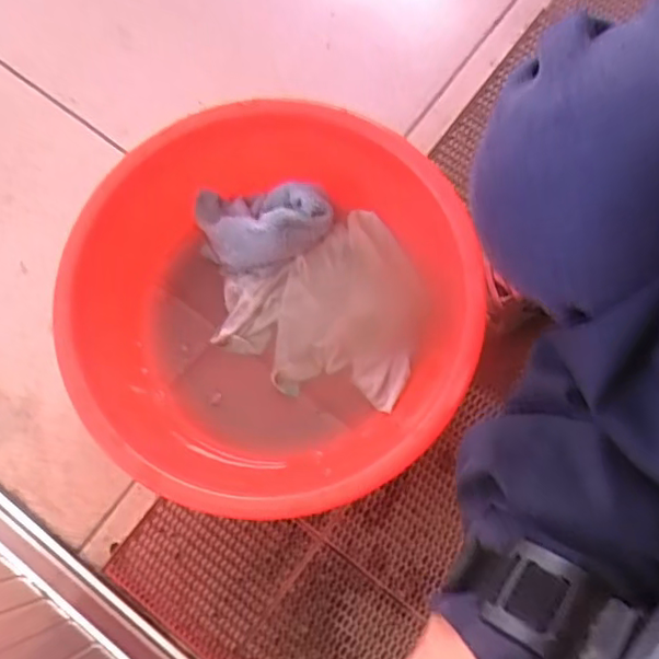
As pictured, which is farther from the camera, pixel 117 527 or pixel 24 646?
pixel 117 527

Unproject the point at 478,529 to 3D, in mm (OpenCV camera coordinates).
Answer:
(65, 87, 294)

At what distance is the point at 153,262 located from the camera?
0.68 meters

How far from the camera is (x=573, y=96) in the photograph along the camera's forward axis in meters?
0.24

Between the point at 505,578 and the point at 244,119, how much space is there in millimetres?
481

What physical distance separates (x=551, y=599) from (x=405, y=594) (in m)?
0.40

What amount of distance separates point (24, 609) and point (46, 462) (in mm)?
174

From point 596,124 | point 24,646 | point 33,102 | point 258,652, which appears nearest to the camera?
point 596,124

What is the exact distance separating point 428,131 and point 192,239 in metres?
0.29

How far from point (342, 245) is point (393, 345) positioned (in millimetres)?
109

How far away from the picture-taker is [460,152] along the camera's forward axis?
0.73 metres

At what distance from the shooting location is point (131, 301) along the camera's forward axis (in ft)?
2.15

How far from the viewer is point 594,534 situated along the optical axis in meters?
0.26

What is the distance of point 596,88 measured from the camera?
0.784 feet

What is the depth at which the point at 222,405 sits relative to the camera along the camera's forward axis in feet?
2.14

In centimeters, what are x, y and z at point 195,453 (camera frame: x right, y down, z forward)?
(-11.8, 10.9, 59.0)

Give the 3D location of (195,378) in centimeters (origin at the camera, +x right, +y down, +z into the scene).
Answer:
(-13.3, 4.8, 66.6)

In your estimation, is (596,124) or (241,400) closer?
(596,124)

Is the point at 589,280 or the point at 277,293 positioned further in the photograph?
the point at 277,293

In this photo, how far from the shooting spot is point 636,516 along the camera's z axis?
0.25 m

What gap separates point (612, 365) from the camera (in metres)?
0.25

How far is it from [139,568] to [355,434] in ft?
0.80

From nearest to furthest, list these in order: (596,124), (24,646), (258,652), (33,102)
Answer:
(596,124), (24,646), (258,652), (33,102)
